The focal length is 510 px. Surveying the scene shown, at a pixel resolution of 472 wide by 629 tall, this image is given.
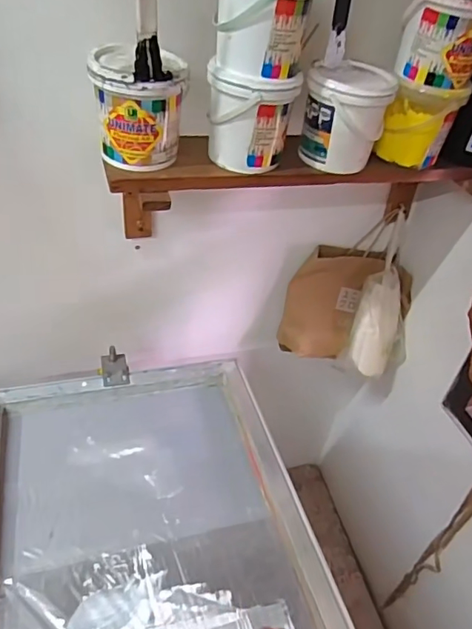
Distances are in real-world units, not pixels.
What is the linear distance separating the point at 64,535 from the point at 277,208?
2.394ft

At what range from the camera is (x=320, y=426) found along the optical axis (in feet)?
5.052

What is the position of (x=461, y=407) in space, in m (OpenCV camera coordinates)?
(0.453, 0.186, 1.025)

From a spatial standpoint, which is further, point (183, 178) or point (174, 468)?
point (174, 468)

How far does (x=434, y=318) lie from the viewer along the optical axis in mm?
1058

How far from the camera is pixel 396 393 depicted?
1234 millimetres

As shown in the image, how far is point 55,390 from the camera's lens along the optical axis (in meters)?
0.876

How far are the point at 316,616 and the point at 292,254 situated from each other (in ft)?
2.348

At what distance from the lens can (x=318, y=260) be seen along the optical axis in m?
1.078

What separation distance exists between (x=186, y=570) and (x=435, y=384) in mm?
667

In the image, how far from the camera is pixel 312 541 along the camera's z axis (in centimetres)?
70.8

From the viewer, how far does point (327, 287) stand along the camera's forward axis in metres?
1.105

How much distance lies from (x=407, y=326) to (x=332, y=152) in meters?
0.547

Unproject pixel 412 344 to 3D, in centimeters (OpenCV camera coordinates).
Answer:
(39.5, 6.6, 114.3)

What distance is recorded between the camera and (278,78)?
643mm

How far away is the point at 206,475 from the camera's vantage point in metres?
0.802

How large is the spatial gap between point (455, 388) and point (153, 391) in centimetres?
60.4

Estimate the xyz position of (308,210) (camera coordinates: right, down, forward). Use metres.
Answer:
(0.154, -0.221, 1.084)

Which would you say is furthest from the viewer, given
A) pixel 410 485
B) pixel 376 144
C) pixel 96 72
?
pixel 410 485

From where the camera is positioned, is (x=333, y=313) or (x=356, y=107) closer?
(x=356, y=107)

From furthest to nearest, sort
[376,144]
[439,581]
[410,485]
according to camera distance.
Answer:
[410,485], [439,581], [376,144]

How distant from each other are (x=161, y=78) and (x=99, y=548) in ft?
2.041

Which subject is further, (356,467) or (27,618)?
(356,467)
